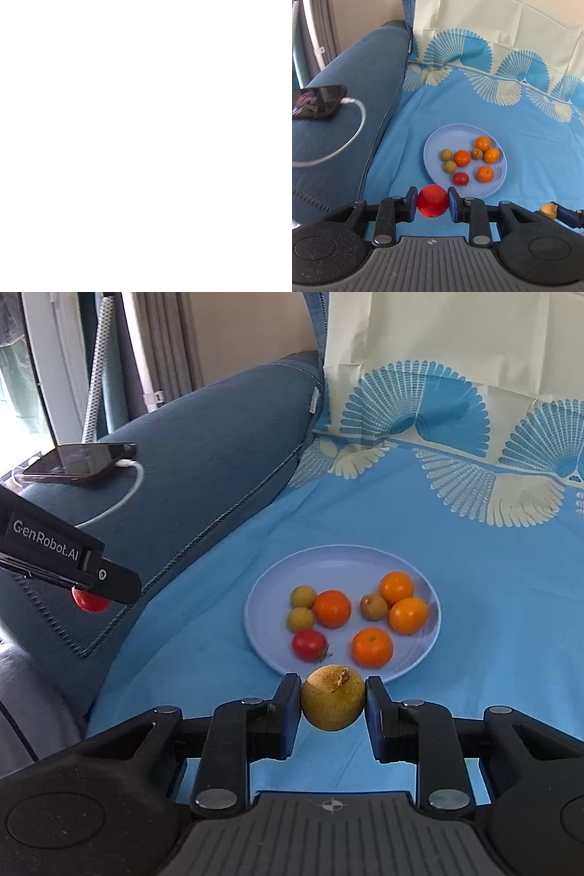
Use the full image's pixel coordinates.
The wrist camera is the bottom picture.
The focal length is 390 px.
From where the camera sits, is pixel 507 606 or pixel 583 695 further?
pixel 507 606

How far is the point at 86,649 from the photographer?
1.121 feet

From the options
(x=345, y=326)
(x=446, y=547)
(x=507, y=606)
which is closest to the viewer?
(x=507, y=606)

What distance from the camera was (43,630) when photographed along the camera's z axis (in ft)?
0.98

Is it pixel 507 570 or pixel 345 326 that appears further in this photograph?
pixel 345 326

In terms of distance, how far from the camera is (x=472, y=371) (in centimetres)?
52.5

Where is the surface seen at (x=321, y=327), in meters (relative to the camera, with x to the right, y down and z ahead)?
(0.043, -0.497, 0.647)

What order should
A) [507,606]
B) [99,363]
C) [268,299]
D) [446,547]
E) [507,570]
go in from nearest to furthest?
[507,606] → [507,570] → [446,547] → [99,363] → [268,299]

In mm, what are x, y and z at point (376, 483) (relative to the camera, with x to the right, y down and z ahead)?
(122, -148, 557)

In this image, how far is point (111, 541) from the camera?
1.182 feet

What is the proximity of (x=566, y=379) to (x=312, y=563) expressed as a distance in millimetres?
514

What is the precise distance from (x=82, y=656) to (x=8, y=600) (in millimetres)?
92

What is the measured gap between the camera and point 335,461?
2.082 feet

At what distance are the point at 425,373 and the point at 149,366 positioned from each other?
58.6 centimetres

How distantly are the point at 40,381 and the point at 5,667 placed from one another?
36.35 inches

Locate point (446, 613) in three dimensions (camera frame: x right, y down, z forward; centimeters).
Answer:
(16.3, 3.1, 39.6)

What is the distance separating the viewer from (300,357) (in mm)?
736

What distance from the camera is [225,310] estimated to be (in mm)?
848

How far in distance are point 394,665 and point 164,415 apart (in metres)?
0.43

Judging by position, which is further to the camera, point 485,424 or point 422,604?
point 485,424

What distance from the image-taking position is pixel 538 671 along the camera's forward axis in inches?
12.70

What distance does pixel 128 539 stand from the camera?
37.8 cm

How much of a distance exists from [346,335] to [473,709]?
617 millimetres
